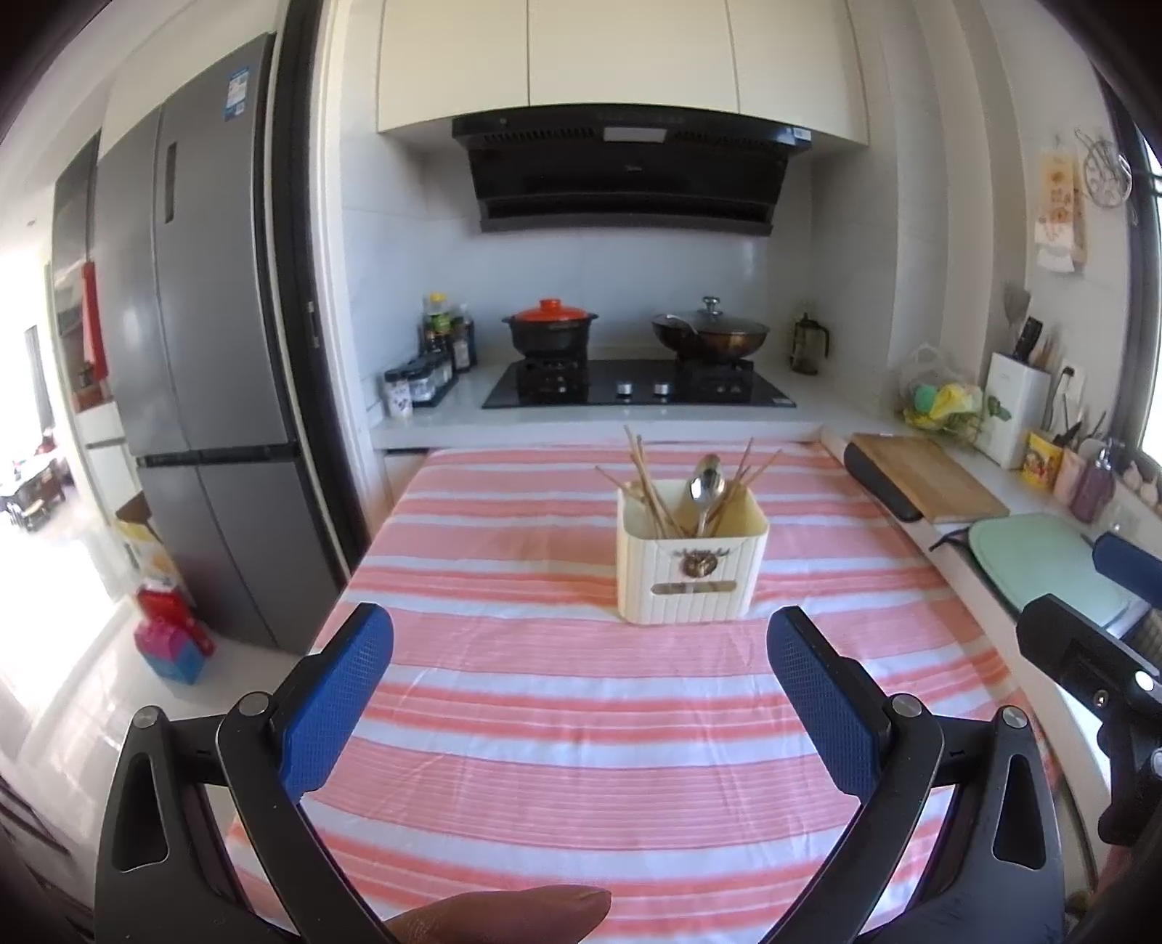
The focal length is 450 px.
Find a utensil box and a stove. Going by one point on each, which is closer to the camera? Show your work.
Utensil box: at (667, 578), depth ~ 46.2 cm
Stove: at (534, 381), depth ~ 111.4 cm
Comparison: 46.2 < 111.4
Closer to the camera: utensil box
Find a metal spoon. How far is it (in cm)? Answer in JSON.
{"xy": [708, 483], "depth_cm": 52.7}
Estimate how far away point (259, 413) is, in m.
0.847
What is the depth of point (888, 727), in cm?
5.7
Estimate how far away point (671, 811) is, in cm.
29.6
